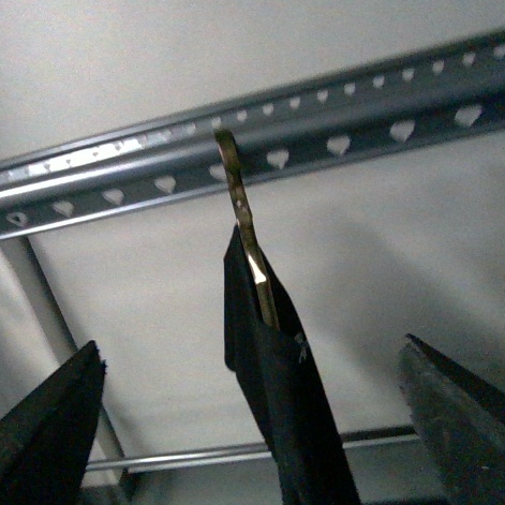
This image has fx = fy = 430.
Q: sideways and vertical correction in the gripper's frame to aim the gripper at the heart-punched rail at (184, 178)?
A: 27 mm to the left; 56 mm down
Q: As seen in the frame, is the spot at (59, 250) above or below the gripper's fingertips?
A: above
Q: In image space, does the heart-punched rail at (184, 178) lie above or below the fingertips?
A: above
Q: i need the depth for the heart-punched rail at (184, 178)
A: 358 mm
